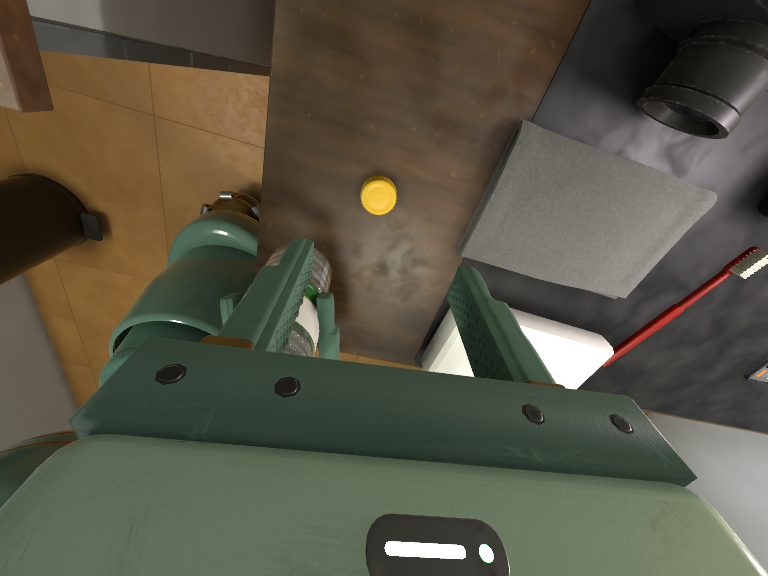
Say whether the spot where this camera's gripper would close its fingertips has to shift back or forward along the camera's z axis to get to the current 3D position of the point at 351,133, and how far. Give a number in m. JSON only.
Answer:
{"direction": "forward", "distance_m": 0.090}

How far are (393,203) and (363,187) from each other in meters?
0.029

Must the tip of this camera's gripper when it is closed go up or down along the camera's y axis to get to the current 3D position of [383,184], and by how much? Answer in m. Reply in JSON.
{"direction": "up", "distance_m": 0.077}

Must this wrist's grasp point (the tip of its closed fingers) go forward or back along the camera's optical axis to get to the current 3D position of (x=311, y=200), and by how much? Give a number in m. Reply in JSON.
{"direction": "forward", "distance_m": 0.119}

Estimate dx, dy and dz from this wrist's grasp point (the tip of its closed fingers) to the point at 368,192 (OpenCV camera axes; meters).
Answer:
(-0.013, -0.072, 0.103)

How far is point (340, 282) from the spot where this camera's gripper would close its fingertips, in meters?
0.173

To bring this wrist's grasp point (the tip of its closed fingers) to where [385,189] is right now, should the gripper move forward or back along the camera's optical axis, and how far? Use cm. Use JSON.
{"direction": "forward", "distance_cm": 10.2}

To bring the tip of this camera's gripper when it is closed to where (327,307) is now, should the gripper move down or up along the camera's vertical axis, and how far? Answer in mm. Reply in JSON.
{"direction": "down", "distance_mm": 24}

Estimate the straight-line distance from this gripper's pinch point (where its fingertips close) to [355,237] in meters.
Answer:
0.147

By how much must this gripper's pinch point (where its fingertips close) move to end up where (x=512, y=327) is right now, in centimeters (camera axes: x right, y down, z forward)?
(4.7, 2.3, -4.0)

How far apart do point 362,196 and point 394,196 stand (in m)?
0.027

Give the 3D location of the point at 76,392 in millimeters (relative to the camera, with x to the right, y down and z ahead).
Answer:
(-1551, 527, 1532)

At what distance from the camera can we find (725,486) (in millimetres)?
1341

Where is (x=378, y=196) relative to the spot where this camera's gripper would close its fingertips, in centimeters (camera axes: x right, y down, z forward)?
(-0.5, -6.9, 10.5)

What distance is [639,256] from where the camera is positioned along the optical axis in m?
0.296

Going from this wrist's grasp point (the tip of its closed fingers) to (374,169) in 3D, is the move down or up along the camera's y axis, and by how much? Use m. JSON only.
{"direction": "up", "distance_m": 0.092}

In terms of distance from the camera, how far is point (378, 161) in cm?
25.5

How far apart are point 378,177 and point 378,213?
3.0 cm

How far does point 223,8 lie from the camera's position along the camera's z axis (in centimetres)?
43.6

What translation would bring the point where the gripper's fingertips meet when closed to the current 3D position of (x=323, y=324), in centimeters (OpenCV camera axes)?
(-4.7, 3.7, 8.1)
